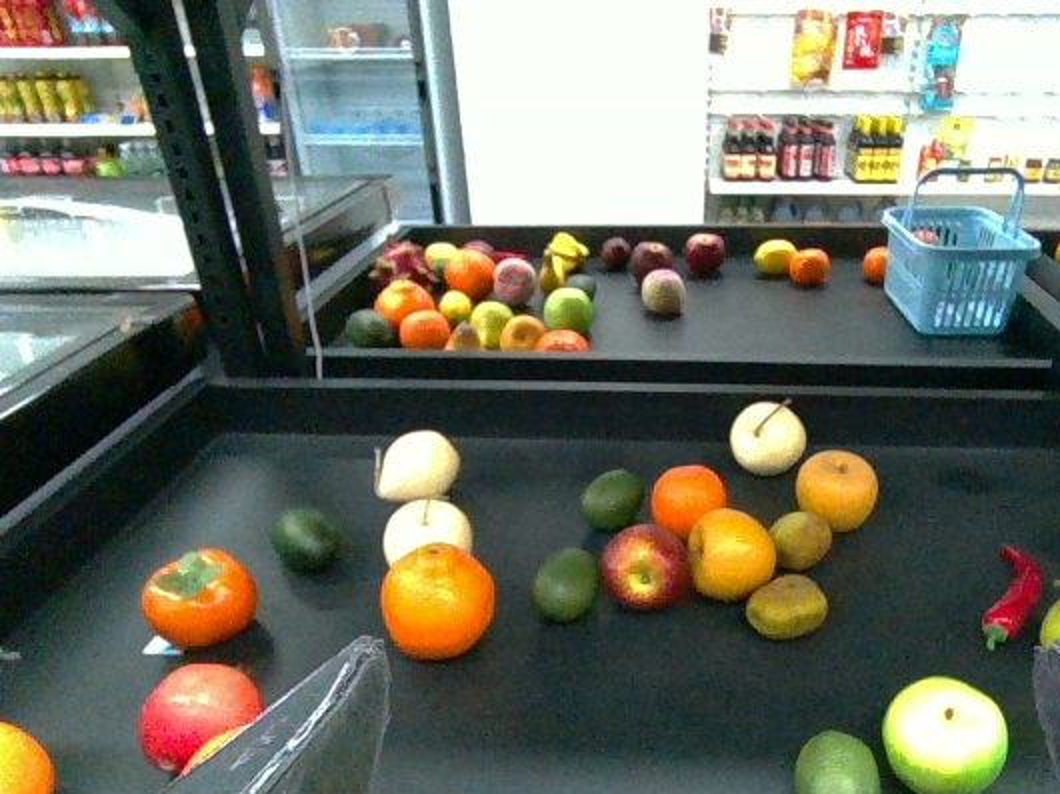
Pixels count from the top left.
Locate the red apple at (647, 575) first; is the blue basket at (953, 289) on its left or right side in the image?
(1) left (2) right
(2) right
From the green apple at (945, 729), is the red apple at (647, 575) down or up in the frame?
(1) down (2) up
(2) up
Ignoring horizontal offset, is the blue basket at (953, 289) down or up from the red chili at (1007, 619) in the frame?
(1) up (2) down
(1) up
